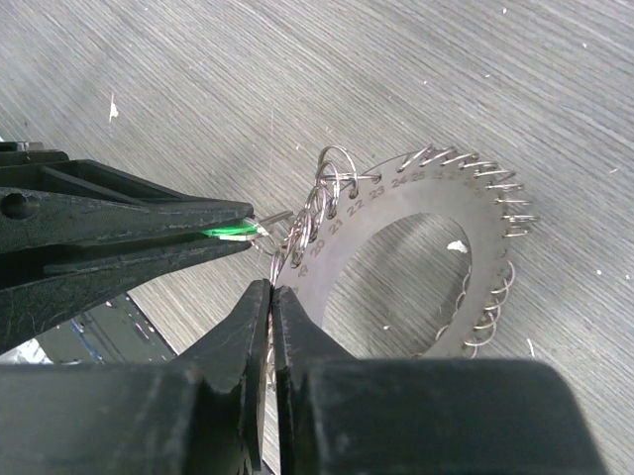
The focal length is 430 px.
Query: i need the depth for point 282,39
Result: I'd estimate 28.5 cm.
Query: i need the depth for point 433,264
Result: I'd estimate 25.3 cm.
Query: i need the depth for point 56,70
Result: I'd estimate 35.4 cm.
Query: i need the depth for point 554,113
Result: I'd estimate 23.4 cm.
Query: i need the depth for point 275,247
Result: I'd estimate 28.6 cm.
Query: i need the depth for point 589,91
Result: I'd estimate 23.0 cm.
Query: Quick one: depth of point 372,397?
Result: That's 3.3 cm.
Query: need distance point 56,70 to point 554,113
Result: Around 37.9 cm, point to point.
